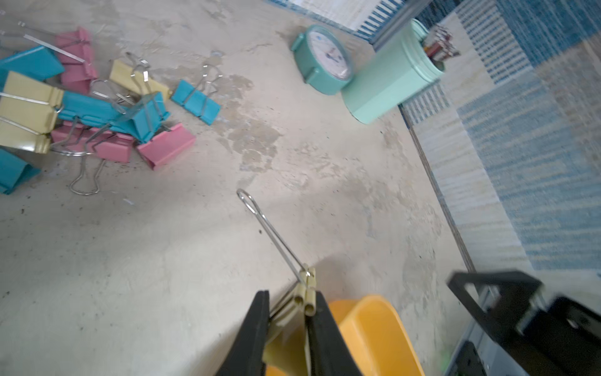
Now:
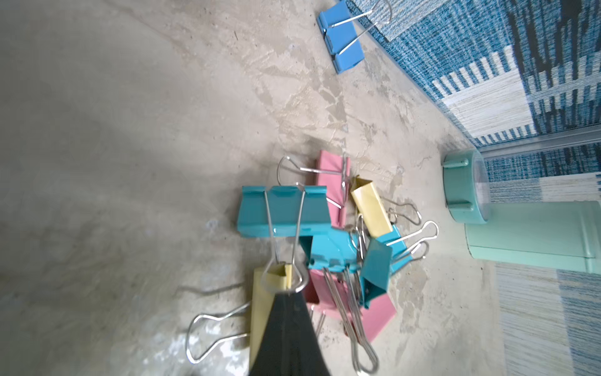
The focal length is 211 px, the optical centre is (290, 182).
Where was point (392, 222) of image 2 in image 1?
[211, 91]
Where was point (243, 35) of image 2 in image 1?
out of view
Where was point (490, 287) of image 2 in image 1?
[404, 148]
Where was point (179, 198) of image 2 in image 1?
out of view
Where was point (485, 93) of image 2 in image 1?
out of view
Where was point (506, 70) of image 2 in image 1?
out of view
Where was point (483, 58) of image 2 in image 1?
out of view
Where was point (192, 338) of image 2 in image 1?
out of view
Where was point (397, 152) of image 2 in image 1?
[208, 40]
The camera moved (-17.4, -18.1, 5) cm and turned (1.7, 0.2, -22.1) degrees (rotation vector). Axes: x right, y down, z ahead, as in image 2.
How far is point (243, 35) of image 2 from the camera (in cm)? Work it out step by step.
Match in image 1: out of view, so can't triangulate
Estimated depth ~ 14.1 cm
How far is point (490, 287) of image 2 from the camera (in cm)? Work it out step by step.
Match in image 1: (404, 148)
Lens distortion: small, but non-square pixels can throw off triangulation
Estimated depth ~ 49.4 cm
